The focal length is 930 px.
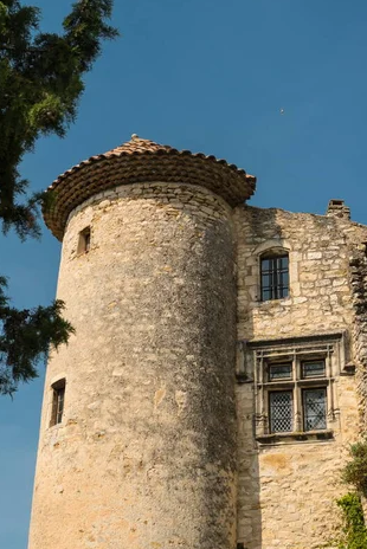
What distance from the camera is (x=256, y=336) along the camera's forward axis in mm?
17089

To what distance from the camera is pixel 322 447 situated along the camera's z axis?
51.8ft

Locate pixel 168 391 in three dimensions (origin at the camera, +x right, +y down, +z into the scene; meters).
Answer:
(-0.25, 1.95, 15.59)

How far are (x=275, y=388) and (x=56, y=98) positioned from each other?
787 centimetres

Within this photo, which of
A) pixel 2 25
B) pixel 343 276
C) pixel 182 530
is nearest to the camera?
pixel 2 25

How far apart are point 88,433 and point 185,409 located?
1.67m

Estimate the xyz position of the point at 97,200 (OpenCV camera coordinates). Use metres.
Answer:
(-1.66, -1.43, 17.97)

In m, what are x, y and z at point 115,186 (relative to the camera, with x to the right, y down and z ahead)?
(-1.31, -1.70, 17.83)

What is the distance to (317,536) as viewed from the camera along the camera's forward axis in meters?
15.1

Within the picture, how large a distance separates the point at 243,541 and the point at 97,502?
2541 mm

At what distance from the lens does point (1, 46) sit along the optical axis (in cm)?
1156

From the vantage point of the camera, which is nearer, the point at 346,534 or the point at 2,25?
the point at 2,25

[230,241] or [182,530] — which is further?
[230,241]

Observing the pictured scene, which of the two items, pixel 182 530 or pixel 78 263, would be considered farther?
pixel 78 263

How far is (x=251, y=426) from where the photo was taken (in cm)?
1628

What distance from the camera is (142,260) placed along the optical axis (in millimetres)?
16821

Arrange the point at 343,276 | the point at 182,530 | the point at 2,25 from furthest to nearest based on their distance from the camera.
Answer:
the point at 343,276, the point at 182,530, the point at 2,25

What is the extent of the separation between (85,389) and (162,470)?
2035 millimetres

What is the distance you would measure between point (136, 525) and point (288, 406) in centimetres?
365

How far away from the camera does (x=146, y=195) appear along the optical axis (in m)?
17.5

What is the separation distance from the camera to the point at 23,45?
11769 millimetres

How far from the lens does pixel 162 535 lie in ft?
47.4

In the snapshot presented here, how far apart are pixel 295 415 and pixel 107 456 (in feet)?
11.2
